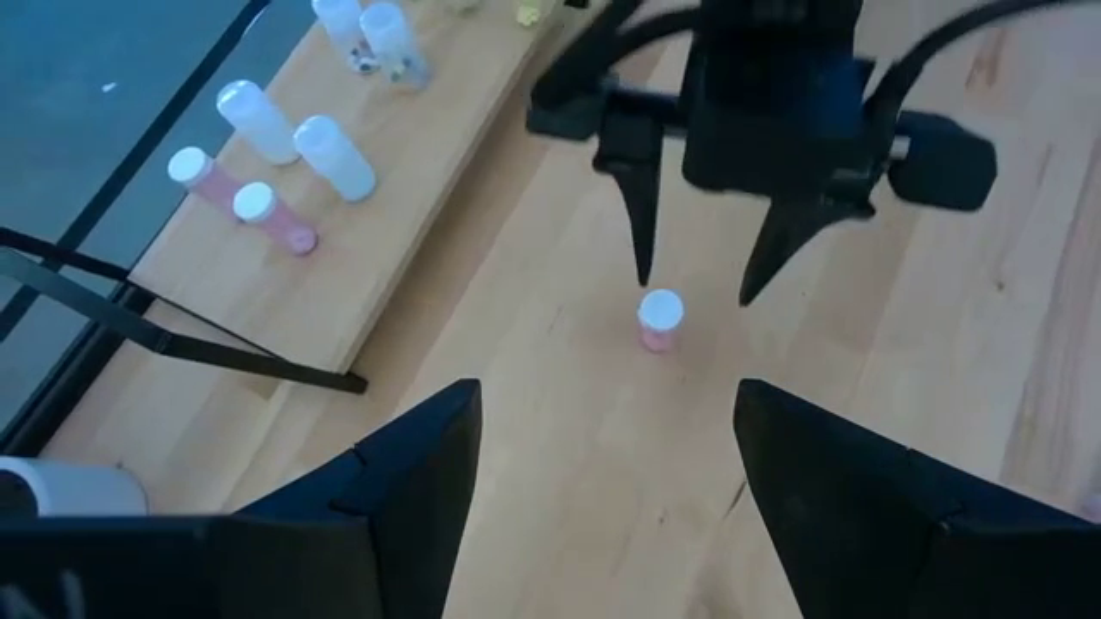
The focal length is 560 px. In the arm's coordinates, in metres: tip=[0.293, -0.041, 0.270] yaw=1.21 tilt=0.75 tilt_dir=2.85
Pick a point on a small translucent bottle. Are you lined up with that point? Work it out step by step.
Small translucent bottle: at (246, 109)
Going straight down, the gripper lands at: (601, 509)
Offset right in the image: about -0.243 m
Offset up in the image: about 0.263 m
Image right, in the arm's axes = (cos(yaw), sin(yaw)) = (cos(1.21), sin(1.21)) = (0.353, 0.936)
Image up, in the arm's axes = (-sin(yaw), cos(yaw)) = (-0.936, 0.353)
Move = offset right * image right + offset up * image up = -0.243 * (0.353, 0.936) + 0.263 * (-0.936, 0.353) = (-0.332, -0.135) m
New position = tip + move = (0.293, -0.041) + (-0.332, -0.135) = (-0.039, -0.176) m
Distance to move = sqrt((-0.332)^2 + (-0.135)^2) = 0.358 m
Lined up (within 0.02 m)? 0.358 >= 0.02, so no
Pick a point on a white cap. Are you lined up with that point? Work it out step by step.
White cap: at (659, 308)
Going straight down, the gripper lands at: (601, 509)
Offset right in the image: about 0.039 m
Offset up in the image: about 0.114 m
Image right, in the arm's axes = (cos(yaw), sin(yaw)) = (cos(1.21), sin(1.21)) = (0.353, 0.936)
Image up, in the arm's axes = (-sin(yaw), cos(yaw)) = (-0.936, 0.353)
Move = offset right * image right + offset up * image up = 0.039 * (0.353, 0.936) + 0.114 * (-0.936, 0.353) = (-0.093, 0.077) m
New position = tip + move = (0.293, -0.041) + (-0.093, 0.077) = (0.200, 0.036) m
Distance to move = sqrt((-0.093)^2 + 0.077^2) = 0.121 m
Lined up (within 0.02 m)? 0.121 >= 0.02, so no
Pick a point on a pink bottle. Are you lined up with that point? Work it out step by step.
Pink bottle: at (262, 208)
Going straight down, the gripper lands at: (601, 509)
Offset right in the image: about -0.212 m
Offset up in the image: about 0.177 m
Image right, in the arm's axes = (cos(yaw), sin(yaw)) = (cos(1.21), sin(1.21)) = (0.353, 0.936)
Image up, in the arm's axes = (-sin(yaw), cos(yaw)) = (-0.936, 0.353)
Move = offset right * image right + offset up * image up = -0.212 * (0.353, 0.936) + 0.177 * (-0.936, 0.353) = (-0.241, -0.136) m
New position = tip + move = (0.293, -0.041) + (-0.241, -0.136) = (0.052, -0.177) m
Distance to move = sqrt((-0.241)^2 + (-0.136)^2) = 0.277 m
Lined up (within 0.02 m)? 0.277 >= 0.02, so no
